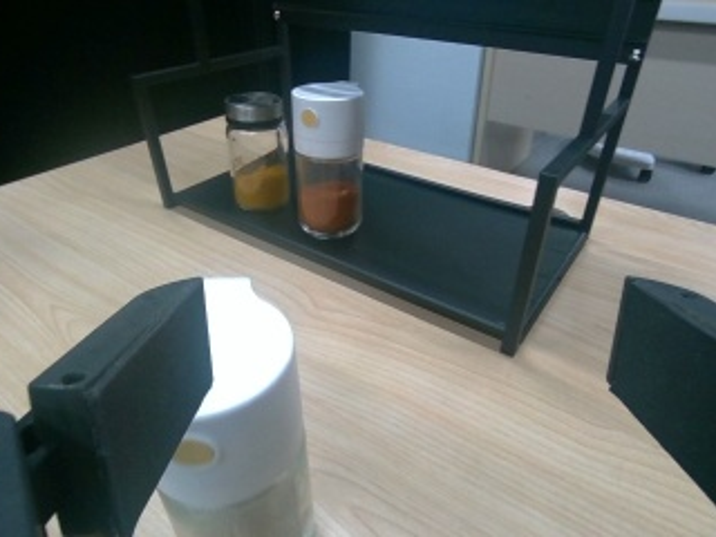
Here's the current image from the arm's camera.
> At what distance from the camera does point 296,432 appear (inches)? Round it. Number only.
7
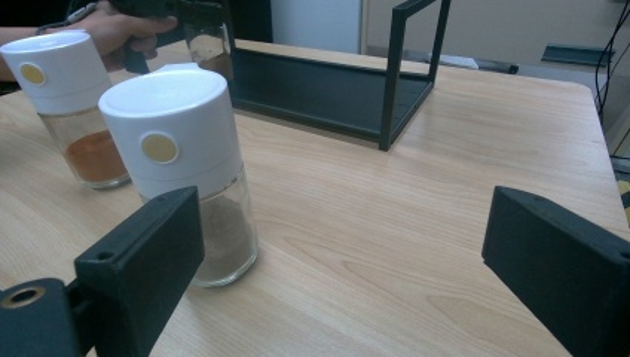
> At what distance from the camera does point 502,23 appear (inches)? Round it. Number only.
54
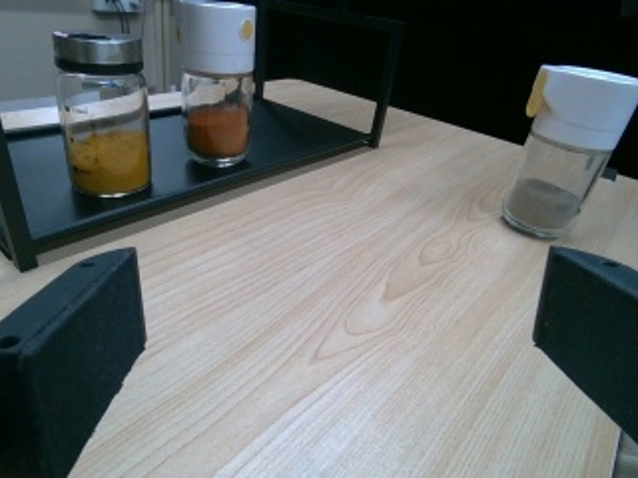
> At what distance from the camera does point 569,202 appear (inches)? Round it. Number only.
15
